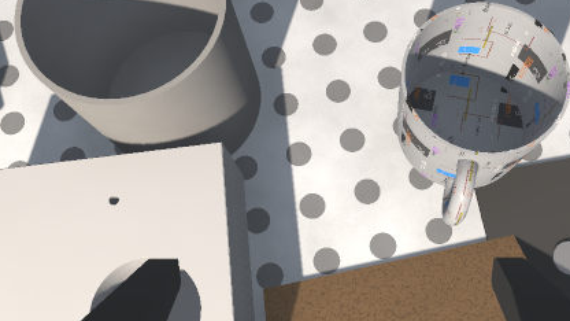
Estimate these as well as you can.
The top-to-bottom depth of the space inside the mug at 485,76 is 66 millimeters.
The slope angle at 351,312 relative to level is 31°.
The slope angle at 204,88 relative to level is 90°.
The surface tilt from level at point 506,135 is 0°.
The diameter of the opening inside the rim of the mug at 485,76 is 79 millimeters.
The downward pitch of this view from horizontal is 71°.
